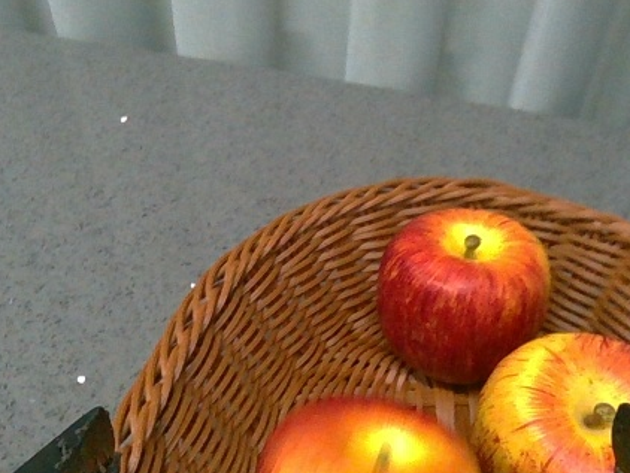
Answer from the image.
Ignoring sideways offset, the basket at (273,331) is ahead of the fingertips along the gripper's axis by 144 millimeters.
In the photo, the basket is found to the left of the gripper.
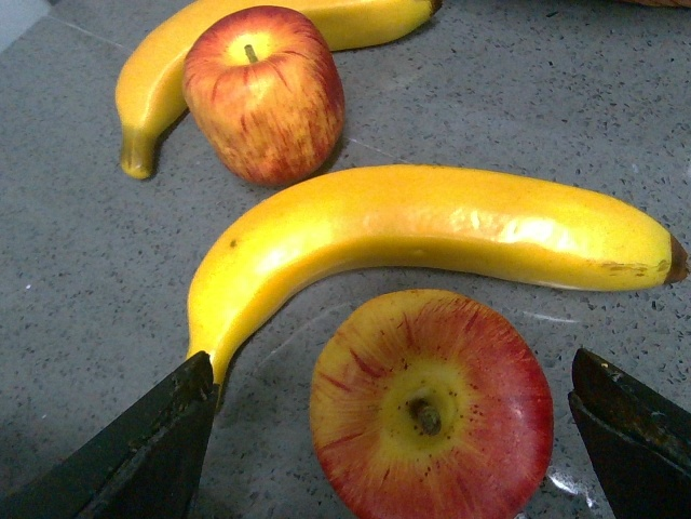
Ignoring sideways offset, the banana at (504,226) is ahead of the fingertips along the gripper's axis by 59 millimeters.
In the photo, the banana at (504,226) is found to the right of the gripper.
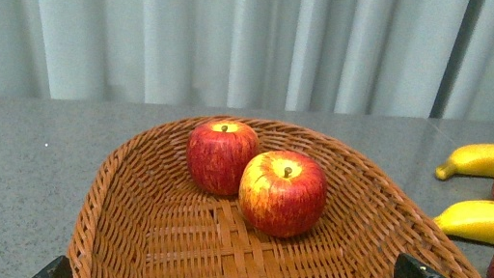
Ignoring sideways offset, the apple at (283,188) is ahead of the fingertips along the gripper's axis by 172 millimeters.
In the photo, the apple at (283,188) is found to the right of the gripper.
